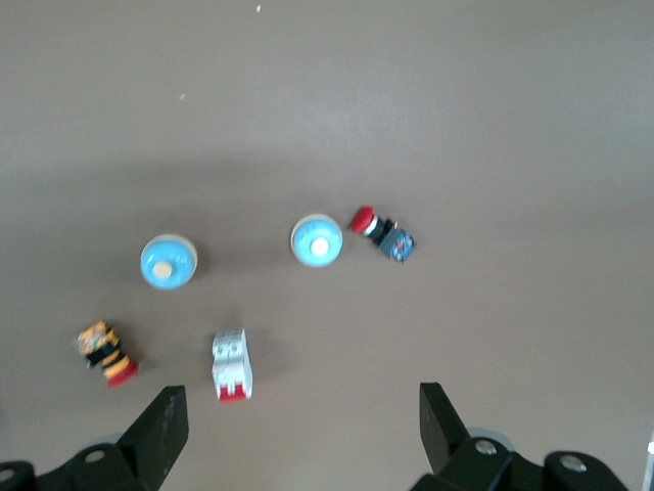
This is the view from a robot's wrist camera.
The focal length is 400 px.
Seen from the camera, which is farther off, the surface at (x=314, y=363) or the surface at (x=147, y=148)? Tell me briefly.
The farther one is the surface at (x=314, y=363).

How much distance separates the camera from the surface at (x=366, y=144), in inches? Tell me briefly.
19.0 in or so.

I'm trying to figure out if the surface at (x=206, y=438) or the surface at (x=79, y=194) is closer to the camera. Which? Tell me briefly.
The surface at (x=79, y=194) is closest.

Depth estimate for the surface at (x=292, y=391), please. In inches, please. Tell me briefly.
21.7 in from the camera.

Give the depth of the surface at (x=250, y=242) relative to the camera. In inches, please. Tell me briefly.
Depth: 19.4 in.

